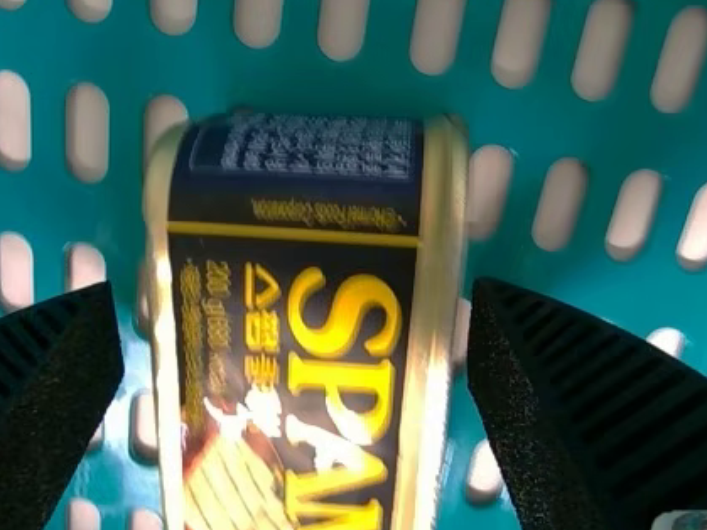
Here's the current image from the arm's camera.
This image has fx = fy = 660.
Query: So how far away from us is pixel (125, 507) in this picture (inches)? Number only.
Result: 7.3
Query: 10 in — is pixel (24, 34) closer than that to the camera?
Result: yes
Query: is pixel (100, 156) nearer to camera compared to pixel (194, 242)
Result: no
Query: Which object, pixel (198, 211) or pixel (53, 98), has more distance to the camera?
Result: pixel (53, 98)
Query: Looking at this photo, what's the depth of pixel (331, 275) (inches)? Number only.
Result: 4.1
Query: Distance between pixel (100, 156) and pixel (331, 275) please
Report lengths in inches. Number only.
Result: 3.2
